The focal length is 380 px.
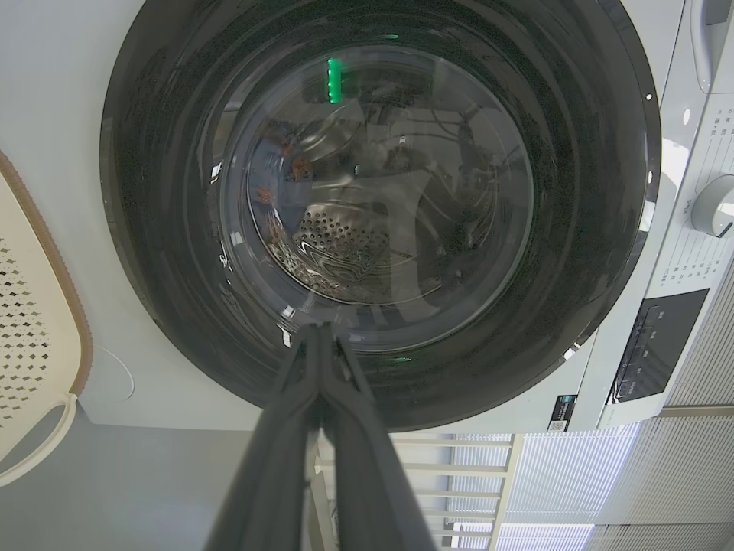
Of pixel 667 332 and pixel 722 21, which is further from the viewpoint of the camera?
pixel 667 332

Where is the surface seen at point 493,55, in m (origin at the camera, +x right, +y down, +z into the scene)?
(0.091, -0.158, 0.272)

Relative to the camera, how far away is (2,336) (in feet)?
1.190

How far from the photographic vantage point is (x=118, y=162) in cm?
28.4

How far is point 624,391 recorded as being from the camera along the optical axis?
1.400ft

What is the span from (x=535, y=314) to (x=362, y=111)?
0.241 metres

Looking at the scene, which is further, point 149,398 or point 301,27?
point 149,398

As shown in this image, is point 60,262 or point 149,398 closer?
point 60,262

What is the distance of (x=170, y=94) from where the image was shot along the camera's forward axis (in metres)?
0.260

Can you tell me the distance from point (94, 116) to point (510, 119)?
0.349 meters

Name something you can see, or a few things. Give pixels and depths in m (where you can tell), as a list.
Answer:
- control dial (725, 206): 0.318 m
- clothes (281, 177)

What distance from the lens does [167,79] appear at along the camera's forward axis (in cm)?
25.5

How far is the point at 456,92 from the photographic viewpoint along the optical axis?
0.988 ft

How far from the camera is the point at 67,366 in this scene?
14.43 inches

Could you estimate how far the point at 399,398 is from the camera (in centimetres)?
40.3

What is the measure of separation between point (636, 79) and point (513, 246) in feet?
0.500

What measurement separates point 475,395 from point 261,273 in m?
0.254

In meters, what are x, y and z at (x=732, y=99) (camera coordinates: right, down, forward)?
(0.278, -0.134, 0.293)
